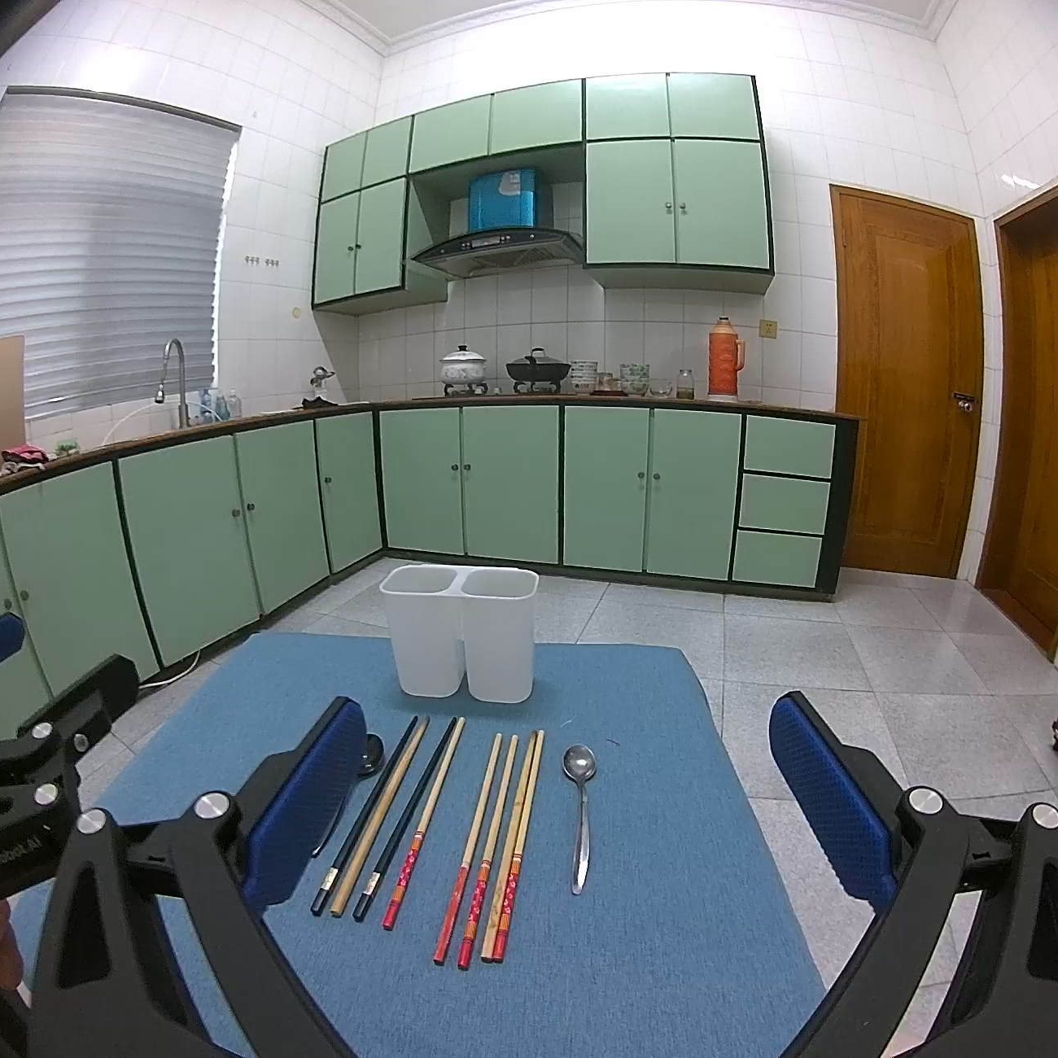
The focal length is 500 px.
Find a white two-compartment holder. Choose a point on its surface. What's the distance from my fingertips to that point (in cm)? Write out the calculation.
Where the fingertips would meet: at (572, 692), depth ~ 12.9 cm
White two-compartment holder: at (452, 618), depth ~ 46.0 cm
Ahead = object depth - fingertip depth = 46.0 - 12.9 = 33.1 cm
Right of the fingertips ~ -10.9 cm
Down from the fingertips ~ 2.4 cm
Distance = sqrt(ahead**2 + right**2 + down**2) = sqrt(33.1**2 + (-10.9)**2 + 2.4**2) = 34.9 cm
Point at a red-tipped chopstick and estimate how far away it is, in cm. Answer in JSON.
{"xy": [456, 894], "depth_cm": 26.4}
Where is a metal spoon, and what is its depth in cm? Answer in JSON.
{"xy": [579, 762], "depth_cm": 39.5}
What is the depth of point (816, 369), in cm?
211.4
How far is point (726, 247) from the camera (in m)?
1.672
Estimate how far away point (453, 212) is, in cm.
231.5
